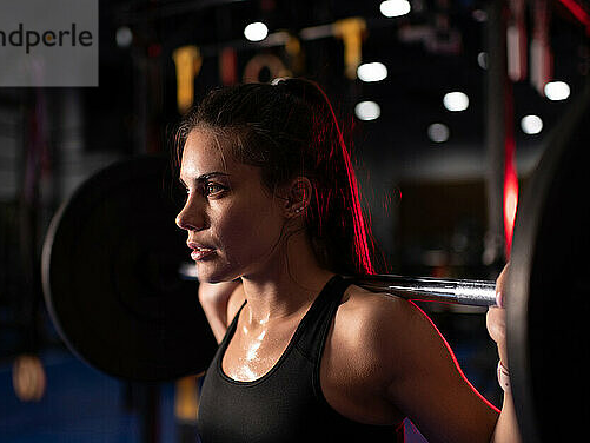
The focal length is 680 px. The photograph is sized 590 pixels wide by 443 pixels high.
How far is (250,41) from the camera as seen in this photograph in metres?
3.73

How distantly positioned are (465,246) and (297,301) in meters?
7.71

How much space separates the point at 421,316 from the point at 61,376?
5363 millimetres

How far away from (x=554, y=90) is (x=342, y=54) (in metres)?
1.65

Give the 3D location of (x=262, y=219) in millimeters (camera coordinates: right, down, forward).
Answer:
(-53, -3, 1089)

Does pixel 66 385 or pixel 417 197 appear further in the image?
pixel 417 197

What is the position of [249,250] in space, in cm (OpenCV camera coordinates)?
(-7, 5, 109)

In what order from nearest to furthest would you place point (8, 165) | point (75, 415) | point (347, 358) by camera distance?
point (347, 358) < point (75, 415) < point (8, 165)

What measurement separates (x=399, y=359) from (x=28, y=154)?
1.98m

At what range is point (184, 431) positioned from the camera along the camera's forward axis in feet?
10.4

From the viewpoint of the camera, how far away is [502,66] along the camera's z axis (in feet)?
8.50

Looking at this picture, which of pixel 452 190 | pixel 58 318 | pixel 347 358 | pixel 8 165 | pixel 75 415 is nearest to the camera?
pixel 347 358

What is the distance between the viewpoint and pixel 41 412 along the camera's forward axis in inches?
179

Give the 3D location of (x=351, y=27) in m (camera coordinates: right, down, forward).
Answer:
(0.25, -0.85, 3.00)

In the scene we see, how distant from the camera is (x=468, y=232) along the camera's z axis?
881 cm

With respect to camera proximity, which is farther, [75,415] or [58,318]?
[75,415]

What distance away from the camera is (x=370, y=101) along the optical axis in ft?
29.0

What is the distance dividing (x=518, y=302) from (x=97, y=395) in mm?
5024

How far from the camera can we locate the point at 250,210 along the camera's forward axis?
108cm

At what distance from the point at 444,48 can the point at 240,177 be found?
9.57 feet

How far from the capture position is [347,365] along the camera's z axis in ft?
3.31

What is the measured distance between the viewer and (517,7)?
2.88 meters

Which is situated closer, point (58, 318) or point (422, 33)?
point (58, 318)
